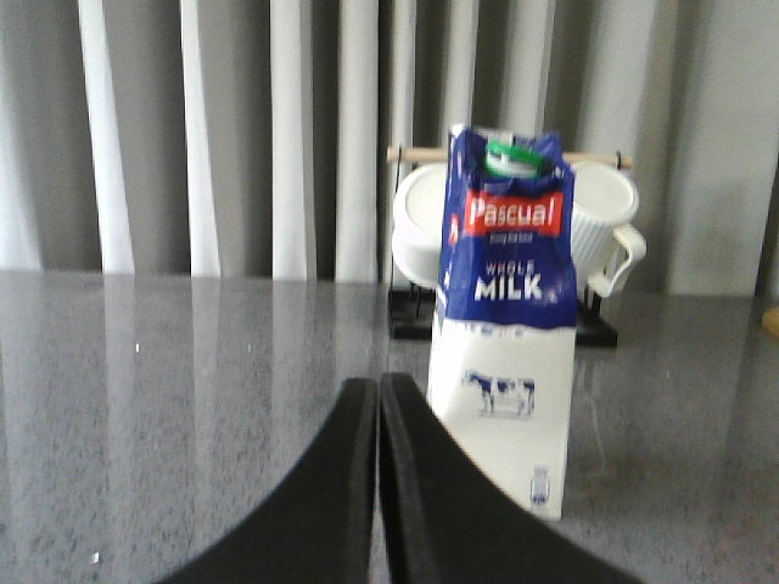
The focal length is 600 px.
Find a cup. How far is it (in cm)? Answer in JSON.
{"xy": [606, 246], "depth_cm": 54.6}
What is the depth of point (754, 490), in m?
0.36
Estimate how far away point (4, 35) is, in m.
0.72
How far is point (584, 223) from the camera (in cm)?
52.6
